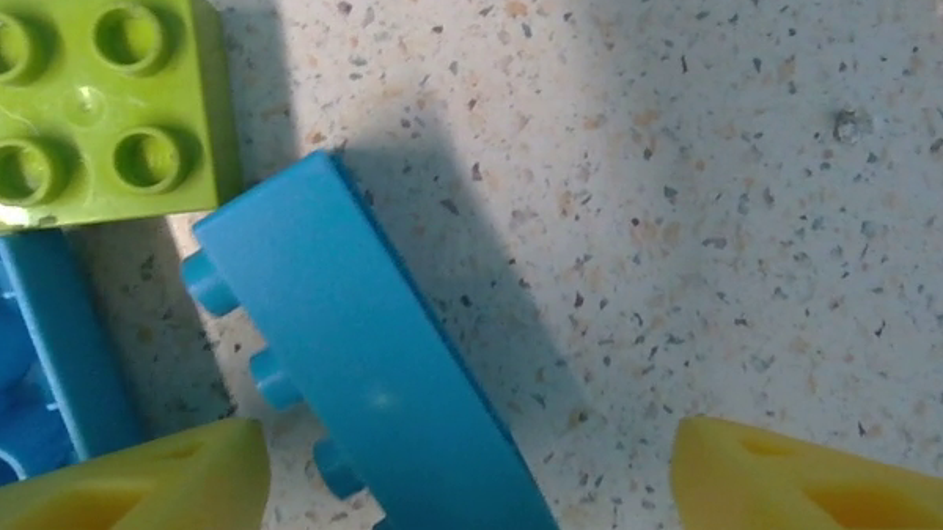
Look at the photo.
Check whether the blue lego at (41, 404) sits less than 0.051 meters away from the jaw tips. no
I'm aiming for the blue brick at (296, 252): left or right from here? left
